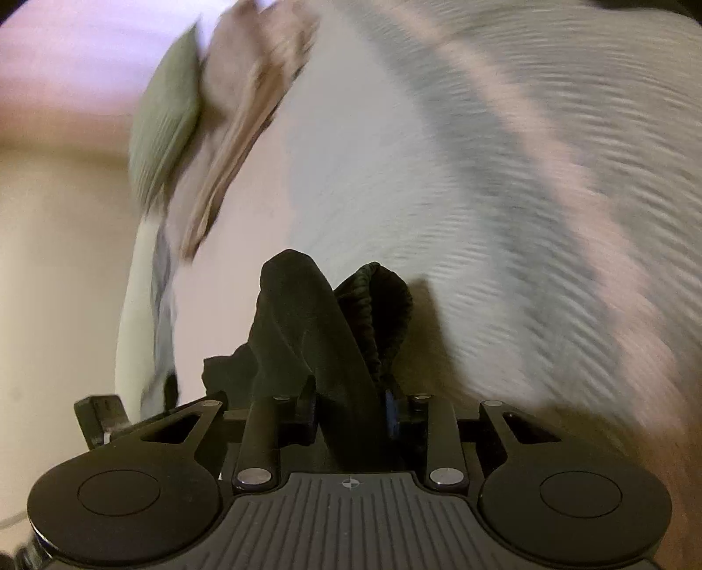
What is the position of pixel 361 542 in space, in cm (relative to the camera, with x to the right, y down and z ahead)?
(0.3, 3.8, 4.2)

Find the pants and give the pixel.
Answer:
(307,316)

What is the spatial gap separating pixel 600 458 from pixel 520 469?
0.023 m

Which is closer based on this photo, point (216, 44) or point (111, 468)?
point (111, 468)

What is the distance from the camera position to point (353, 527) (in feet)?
0.148

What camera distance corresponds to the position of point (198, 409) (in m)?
0.085

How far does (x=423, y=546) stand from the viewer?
4.0 cm

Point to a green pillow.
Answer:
(167, 110)

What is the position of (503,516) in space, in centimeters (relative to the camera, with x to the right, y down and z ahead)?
(2.9, 3.7, 4.4)

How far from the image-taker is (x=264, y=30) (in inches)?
17.92

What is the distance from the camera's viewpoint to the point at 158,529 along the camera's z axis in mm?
39

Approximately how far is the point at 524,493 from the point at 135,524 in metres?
0.071

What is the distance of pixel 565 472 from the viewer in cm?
5.1

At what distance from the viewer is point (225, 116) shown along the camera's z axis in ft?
1.831

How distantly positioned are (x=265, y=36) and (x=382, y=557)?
70.6 cm

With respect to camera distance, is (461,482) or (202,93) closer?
(461,482)

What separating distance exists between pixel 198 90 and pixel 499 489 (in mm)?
761

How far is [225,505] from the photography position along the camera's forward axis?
5.0 cm

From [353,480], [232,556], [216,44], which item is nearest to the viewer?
[232,556]
